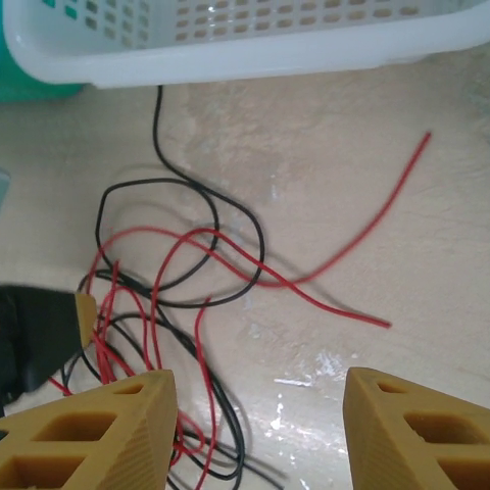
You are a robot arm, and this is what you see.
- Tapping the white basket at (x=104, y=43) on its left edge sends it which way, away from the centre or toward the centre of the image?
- toward the centre
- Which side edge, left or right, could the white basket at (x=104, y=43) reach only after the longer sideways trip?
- right
